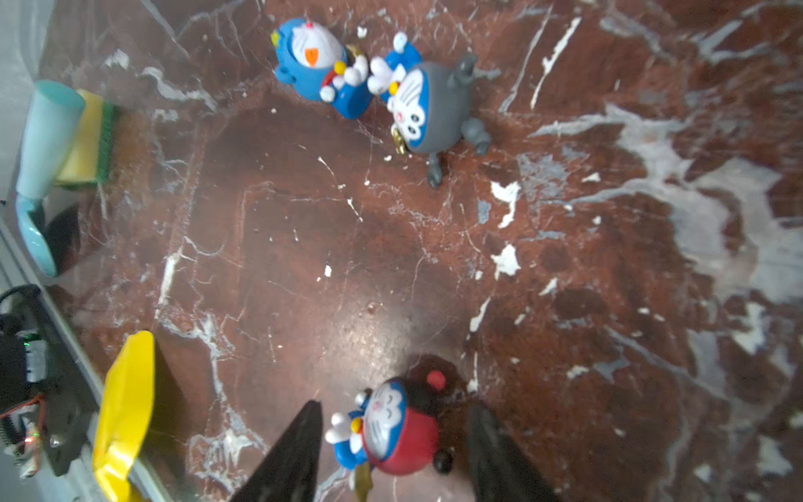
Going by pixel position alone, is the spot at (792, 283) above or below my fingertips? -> The spot at (792, 283) appears above the fingertips in the picture.
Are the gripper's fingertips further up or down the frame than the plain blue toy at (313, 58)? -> The gripper's fingertips are further down in the frame.
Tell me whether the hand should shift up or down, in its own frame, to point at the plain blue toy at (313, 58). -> For pointing at the plain blue toy at (313, 58), the required vertical shift in the gripper's frame is up.
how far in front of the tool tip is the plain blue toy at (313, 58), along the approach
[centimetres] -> The plain blue toy at (313, 58) is 8.4 cm ahead.
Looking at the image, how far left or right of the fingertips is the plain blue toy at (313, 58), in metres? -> 0.032 m to the left, more or less.
